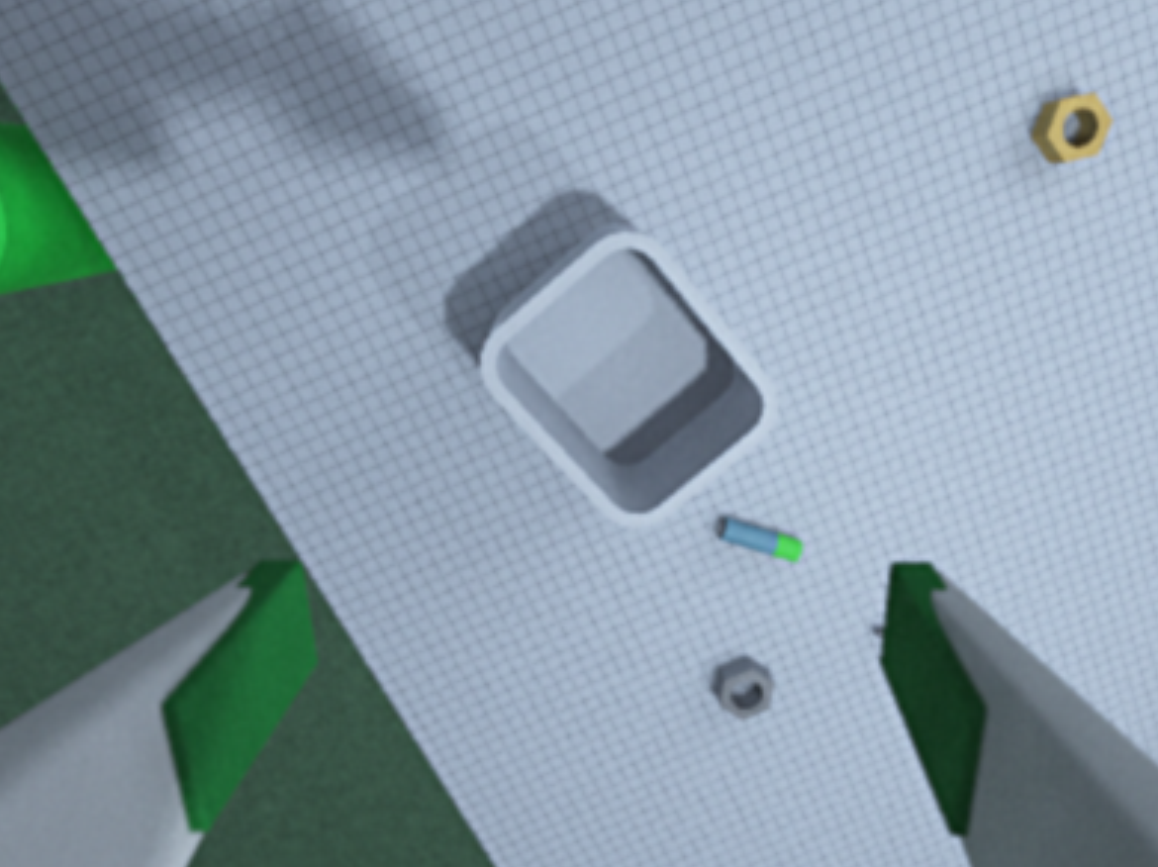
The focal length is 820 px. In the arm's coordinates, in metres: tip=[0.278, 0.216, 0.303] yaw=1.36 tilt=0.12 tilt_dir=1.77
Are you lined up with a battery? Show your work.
Battery: pixel (758, 538)
Where the gripper would land: (572, 306)
Error right in the picture ≈ 0.105 m
Error up in the picture ≈ -0.138 m
Picture right, in the arm's axes = (cos(yaw), sin(yaw)) = (cos(1.36), sin(1.36)) = (0.209, 0.978)
Picture up, in the arm's axes = (-sin(yaw), cos(yaw)) = (-0.978, 0.209)
Move = error right × picture right + error up × picture up = 0.105 × (0.209, 0.978) + (-0.138) × (-0.978, 0.209) = (0.157, 0.074) m
Target = tip + move = (0.278, 0.216) + (0.157, 0.074) = (0.435, 0.290) m
Length of the move = √(0.157² + 0.074²) = 0.174 m
Lined up (within 0.02 m)? 0.174 ≥ 0.02, so no
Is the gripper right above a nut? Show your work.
Nut: pixel (749, 699)
Where the gripper would land: (572, 306)
Error right in the picture ≈ 0.104 m
Error up in the picture ≈ -0.252 m
Picture right, in the arm's axes = (cos(yaw), sin(yaw)) = (cos(1.36), sin(1.36)) = (0.209, 0.978)
Picture up, in the arm's axes = (-sin(yaw), cos(yaw)) = (-0.978, 0.209)
Move = error right × picture right + error up × picture up = 0.104 × (0.209, 0.978) + (-0.252) × (-0.978, 0.209) = (0.268, 0.049) m
Target = tip + move = (0.278, 0.216) + (0.268, 0.049) = (0.546, 0.265) m
Length of the move = √(0.268² + 0.049²) = 0.272 m
Lined up (within 0.02 m)? 0.272 ≥ 0.02, so no
